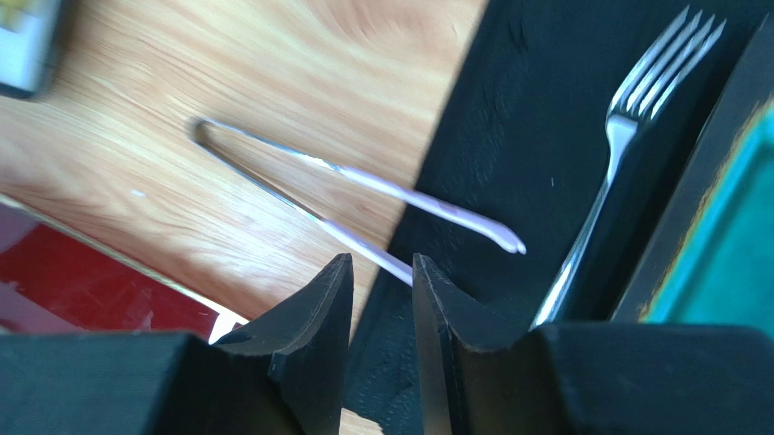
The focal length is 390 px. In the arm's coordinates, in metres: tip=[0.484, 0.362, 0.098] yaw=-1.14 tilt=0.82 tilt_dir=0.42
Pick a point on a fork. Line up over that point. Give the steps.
Fork: pixel (667, 62)
Spot straight below the gripper: (379, 239)
Gap right in the picture: about 0.147 m
Gap up in the picture: about 0.092 m
Picture right, in the arm's axes = (cos(yaw), sin(yaw)) = (cos(-1.14), sin(-1.14)) = (0.418, -0.909)
Picture up, in the arm's axes = (-sin(yaw), cos(yaw)) = (0.909, 0.418)
Move = gap right * picture right + gap up * picture up = 0.147 * (0.418, -0.909) + 0.092 * (0.909, 0.418) = (0.145, -0.095) m
New position = tip + move = (0.484, 0.362) + (0.145, -0.095) = (0.629, 0.267) m
Distance to move = sqrt(0.145^2 + (-0.095)^2) = 0.173 m
Lined up before the move (within 0.02 m)? 0.173 >= 0.02, so no
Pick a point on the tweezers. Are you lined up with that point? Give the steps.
Tweezers: pixel (487, 227)
Spot straight below the gripper: (379, 239)
Gap right in the picture: about 0.058 m
Gap up in the picture: about 0.007 m
Picture right, in the arm's axes = (cos(yaw), sin(yaw)) = (cos(-1.14), sin(-1.14)) = (0.418, -0.909)
Picture up, in the arm's axes = (-sin(yaw), cos(yaw)) = (0.909, 0.418)
Move = gap right * picture right + gap up * picture up = 0.058 * (0.418, -0.909) + 0.007 * (0.909, 0.418) = (0.031, -0.050) m
New position = tip + move = (0.484, 0.362) + (0.031, -0.050) = (0.515, 0.312) m
Distance to move = sqrt(0.031^2 + (-0.050)^2) = 0.059 m
Lined up (within 0.02 m)? 0.059 >= 0.02, so no
